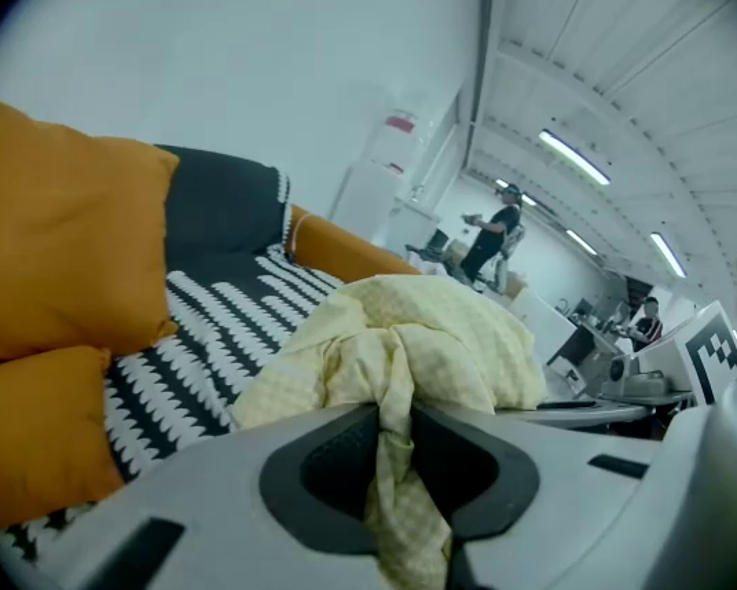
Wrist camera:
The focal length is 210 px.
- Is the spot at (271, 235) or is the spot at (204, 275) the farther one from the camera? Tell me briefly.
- That's the spot at (271, 235).
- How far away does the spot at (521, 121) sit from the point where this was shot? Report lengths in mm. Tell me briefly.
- It's 2105 mm away.
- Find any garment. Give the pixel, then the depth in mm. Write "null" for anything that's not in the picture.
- (393, 413), 90 mm
